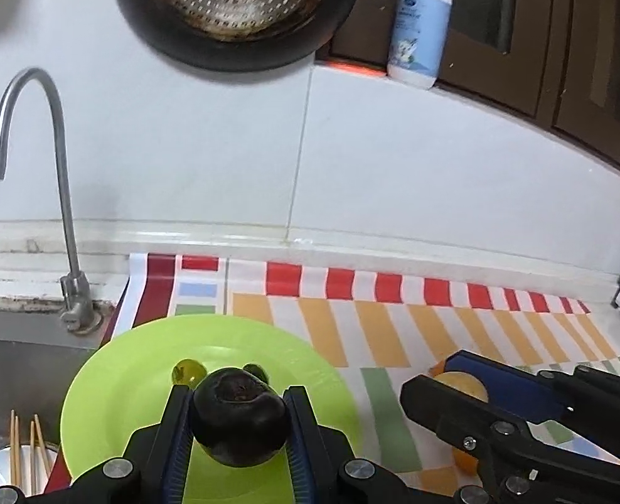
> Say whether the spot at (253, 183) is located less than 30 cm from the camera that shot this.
nope
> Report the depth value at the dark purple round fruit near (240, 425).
That's 9.2 cm.
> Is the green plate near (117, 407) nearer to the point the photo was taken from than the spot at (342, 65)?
yep
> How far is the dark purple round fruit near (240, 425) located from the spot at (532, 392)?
~12.1 cm
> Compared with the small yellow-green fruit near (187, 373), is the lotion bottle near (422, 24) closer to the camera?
nope
